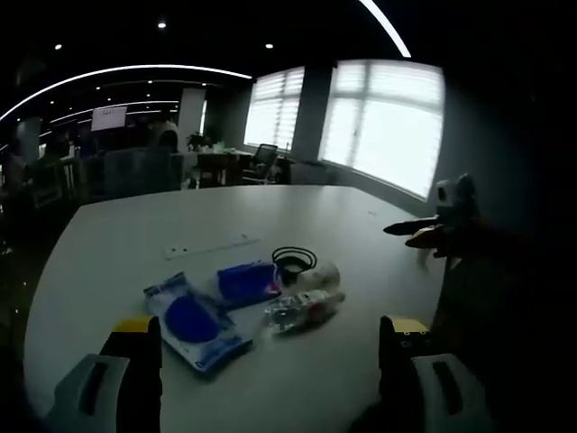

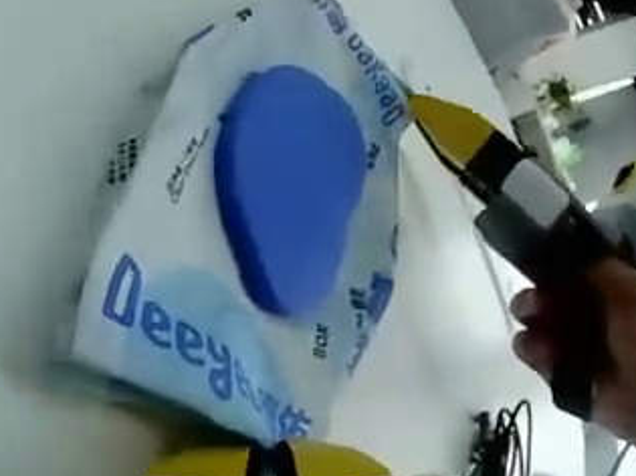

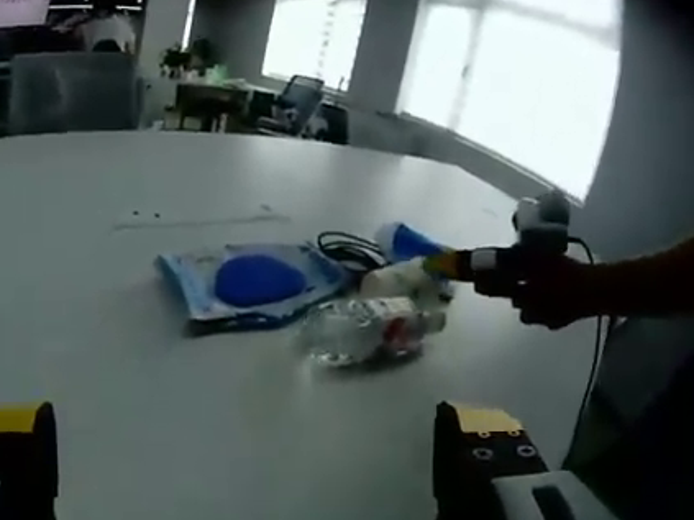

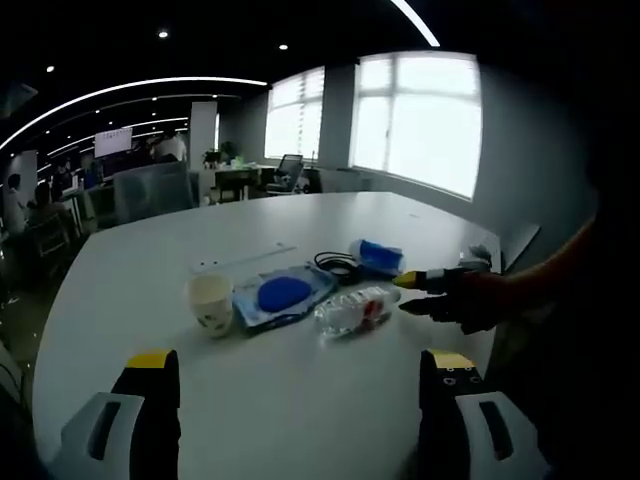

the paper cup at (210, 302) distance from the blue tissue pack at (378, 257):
39 cm.
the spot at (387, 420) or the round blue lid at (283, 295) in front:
The spot at (387, 420).
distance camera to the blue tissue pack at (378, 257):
51 cm.
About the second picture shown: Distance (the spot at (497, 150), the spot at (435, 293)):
9 cm.
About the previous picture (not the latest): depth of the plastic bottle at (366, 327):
34 cm.
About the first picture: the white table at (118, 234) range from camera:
49 cm.
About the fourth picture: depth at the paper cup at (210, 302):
26 cm.
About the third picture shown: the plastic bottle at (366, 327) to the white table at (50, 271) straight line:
37 cm.
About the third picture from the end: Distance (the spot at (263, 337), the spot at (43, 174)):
8 cm.
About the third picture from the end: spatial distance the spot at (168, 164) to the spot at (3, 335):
6 cm.
